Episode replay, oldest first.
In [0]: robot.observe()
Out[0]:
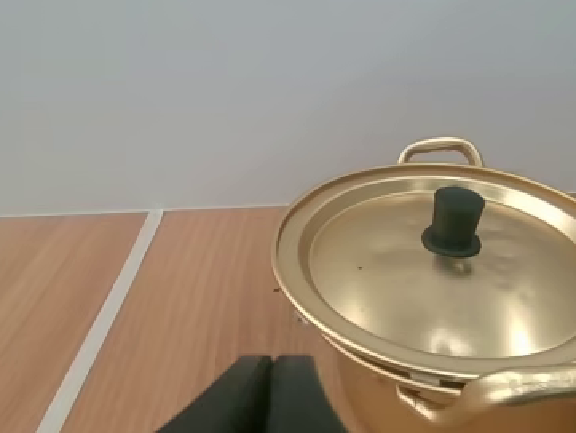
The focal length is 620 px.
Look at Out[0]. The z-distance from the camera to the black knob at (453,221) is 27 cm.
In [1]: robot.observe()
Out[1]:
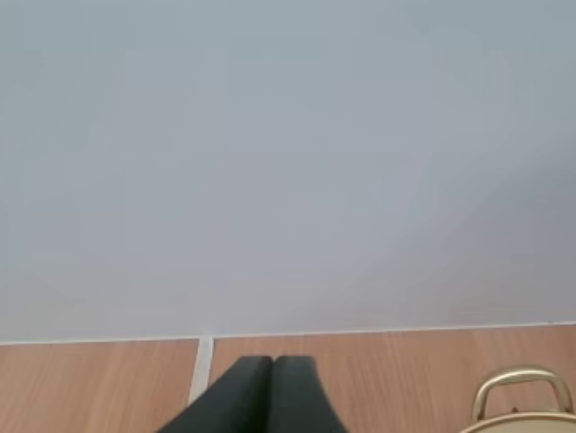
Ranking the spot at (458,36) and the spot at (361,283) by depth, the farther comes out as the spot at (361,283).
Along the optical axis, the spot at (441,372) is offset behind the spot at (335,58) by 12 cm.
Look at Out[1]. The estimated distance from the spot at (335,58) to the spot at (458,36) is 6 cm.
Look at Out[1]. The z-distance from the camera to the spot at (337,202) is 39 cm.
